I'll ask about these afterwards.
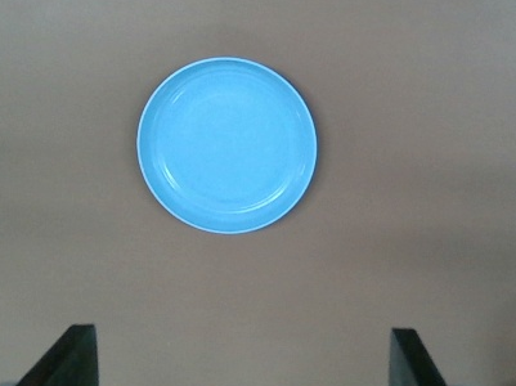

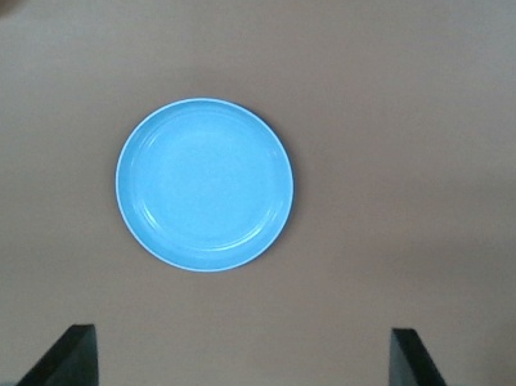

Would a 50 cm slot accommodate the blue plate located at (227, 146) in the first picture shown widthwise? Yes.
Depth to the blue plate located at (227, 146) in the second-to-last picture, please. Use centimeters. 56.6 cm.
